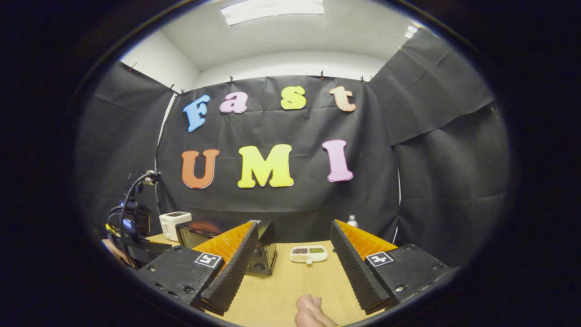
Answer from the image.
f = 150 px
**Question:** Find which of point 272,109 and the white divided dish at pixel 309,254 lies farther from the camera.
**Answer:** That would be point 272,109.

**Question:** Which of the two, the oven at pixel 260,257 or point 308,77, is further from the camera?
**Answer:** I think point 308,77.

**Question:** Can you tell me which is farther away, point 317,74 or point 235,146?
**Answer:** Point 317,74 is farther.

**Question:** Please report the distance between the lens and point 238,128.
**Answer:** I'd say 95.8 cm.

